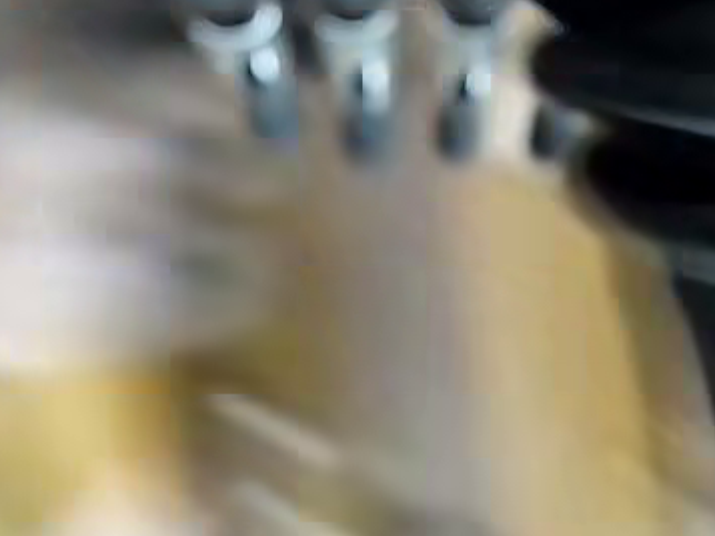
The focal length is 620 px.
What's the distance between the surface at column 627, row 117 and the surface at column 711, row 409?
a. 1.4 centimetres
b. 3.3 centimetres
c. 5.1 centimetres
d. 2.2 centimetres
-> c
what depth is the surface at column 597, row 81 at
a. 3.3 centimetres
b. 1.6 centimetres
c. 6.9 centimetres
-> c
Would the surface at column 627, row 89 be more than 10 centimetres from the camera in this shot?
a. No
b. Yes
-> a
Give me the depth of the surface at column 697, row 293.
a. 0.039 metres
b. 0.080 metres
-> b
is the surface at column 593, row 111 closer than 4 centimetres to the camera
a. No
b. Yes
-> a
